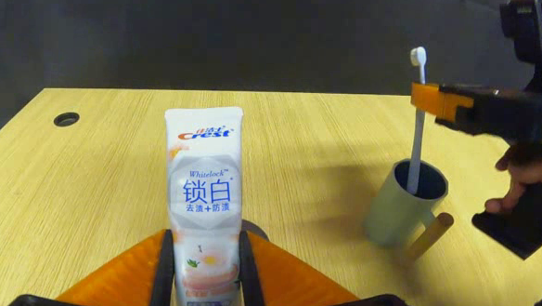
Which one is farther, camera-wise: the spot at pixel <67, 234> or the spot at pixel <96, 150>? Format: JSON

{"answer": "spot at pixel <96, 150>"}

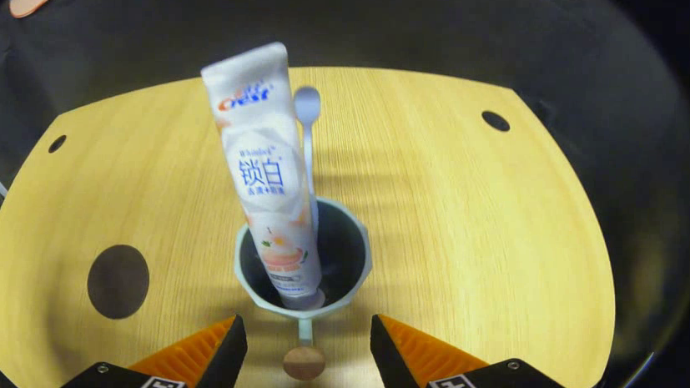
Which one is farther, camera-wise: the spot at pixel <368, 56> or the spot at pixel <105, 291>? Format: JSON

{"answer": "spot at pixel <368, 56>"}

